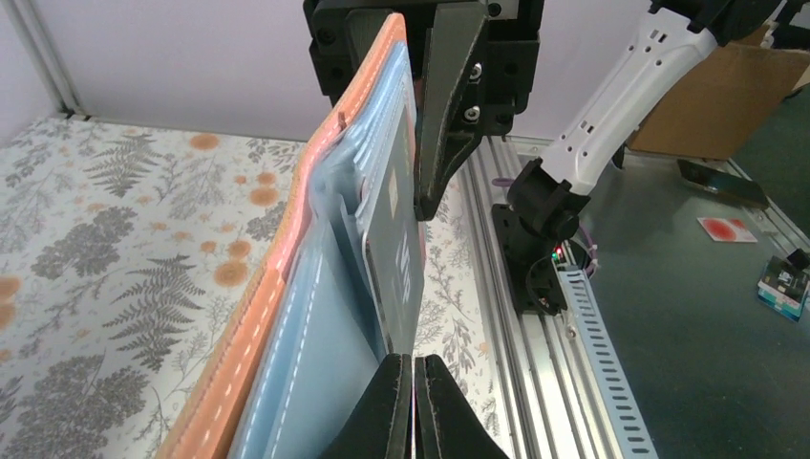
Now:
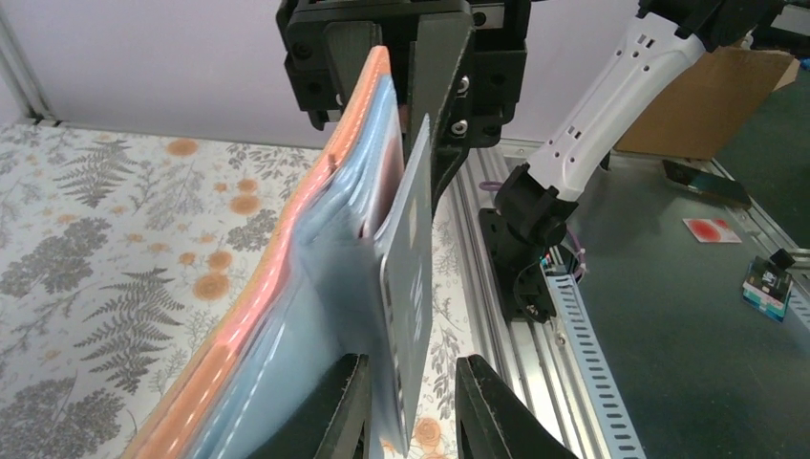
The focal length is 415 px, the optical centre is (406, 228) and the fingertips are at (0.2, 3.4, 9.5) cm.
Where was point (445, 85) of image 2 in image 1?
[458, 69]
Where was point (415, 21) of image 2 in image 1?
[433, 9]
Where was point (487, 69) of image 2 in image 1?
[501, 58]
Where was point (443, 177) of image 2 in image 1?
[454, 158]
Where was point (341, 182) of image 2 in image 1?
[351, 137]
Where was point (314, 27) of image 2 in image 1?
[338, 14]
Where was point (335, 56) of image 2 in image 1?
[356, 42]
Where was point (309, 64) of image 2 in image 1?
[332, 49]
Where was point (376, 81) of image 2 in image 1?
[390, 47]
